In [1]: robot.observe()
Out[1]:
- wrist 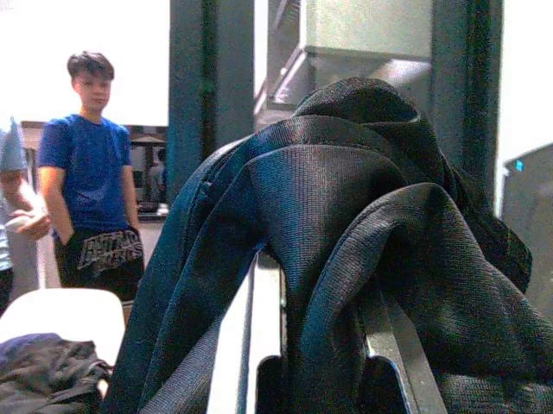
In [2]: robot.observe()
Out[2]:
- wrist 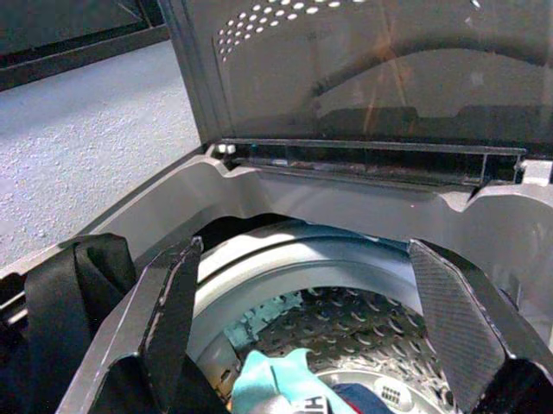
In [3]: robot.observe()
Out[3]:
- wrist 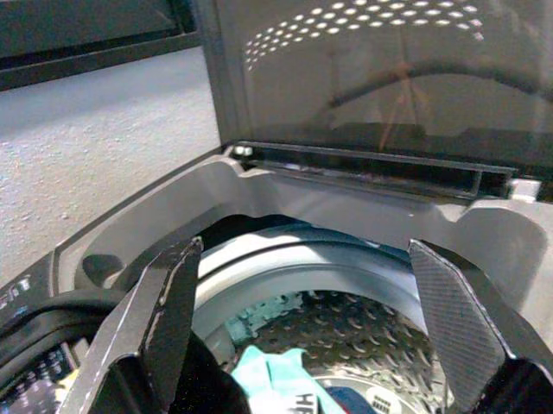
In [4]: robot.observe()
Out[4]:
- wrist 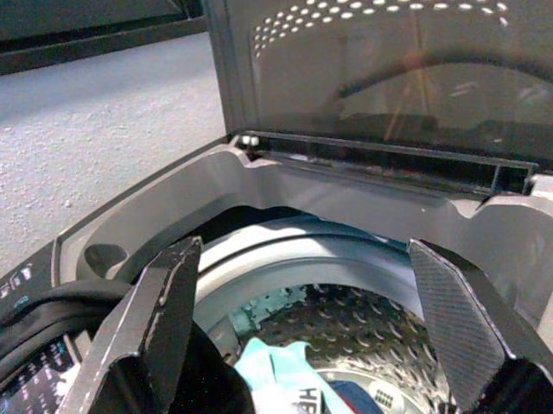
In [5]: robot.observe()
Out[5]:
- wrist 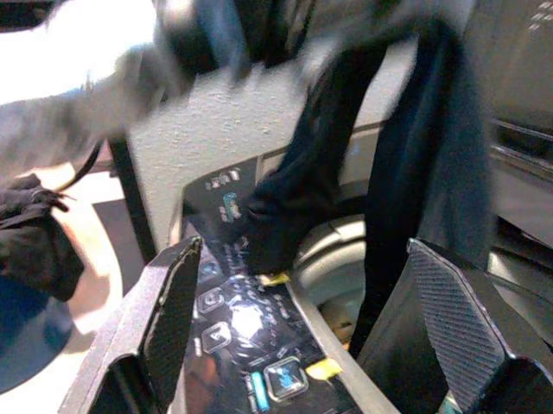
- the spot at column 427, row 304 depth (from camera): 0.10 metres.
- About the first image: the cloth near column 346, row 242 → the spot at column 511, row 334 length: 0.05 metres.
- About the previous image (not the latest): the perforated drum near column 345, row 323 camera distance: 0.53 metres.
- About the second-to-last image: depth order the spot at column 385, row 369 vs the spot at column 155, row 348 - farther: The spot at column 385, row 369.
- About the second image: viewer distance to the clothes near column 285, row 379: 0.47 metres.
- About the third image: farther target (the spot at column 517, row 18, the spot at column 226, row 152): The spot at column 226, row 152.
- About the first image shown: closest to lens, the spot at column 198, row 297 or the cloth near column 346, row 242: The cloth near column 346, row 242.
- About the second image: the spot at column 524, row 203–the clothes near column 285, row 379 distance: 0.37 metres.
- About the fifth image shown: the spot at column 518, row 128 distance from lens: 0.39 metres.
